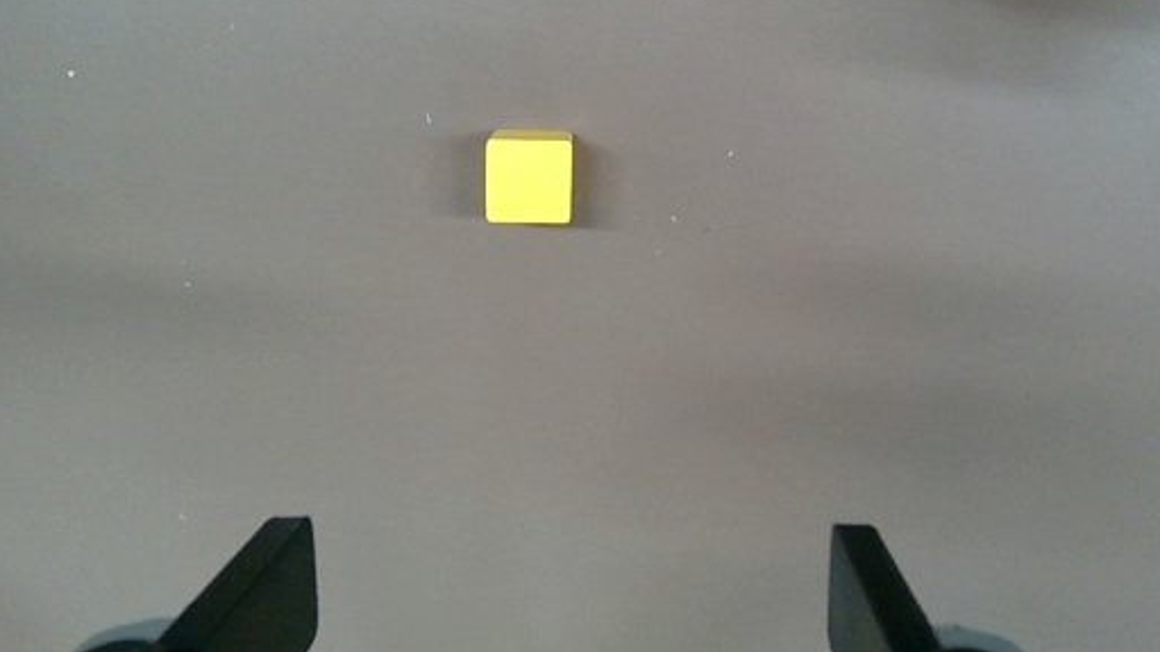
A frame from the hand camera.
Prompt: How wide is the yellow block where the fingers would close on it? Use a full sentence.
Response: The true width of the yellow block is 49 millimetres.

Prompt: What's the camera depth reading for the yellow block? Use a full sentence.
Response: The image puts the yellow block at a depth of 508 millimetres.

